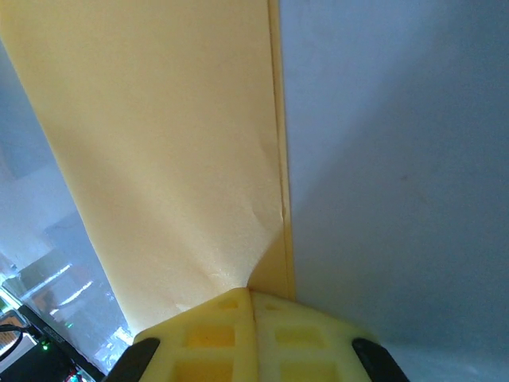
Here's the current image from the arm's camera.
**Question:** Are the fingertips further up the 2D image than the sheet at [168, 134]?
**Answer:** no

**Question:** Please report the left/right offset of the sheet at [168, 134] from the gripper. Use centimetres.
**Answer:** left: 2.4

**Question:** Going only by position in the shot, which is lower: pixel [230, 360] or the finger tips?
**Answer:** pixel [230, 360]

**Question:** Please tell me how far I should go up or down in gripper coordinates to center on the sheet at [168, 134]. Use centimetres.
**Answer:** up: 4.9

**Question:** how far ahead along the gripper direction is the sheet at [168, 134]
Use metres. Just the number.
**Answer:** 0.011

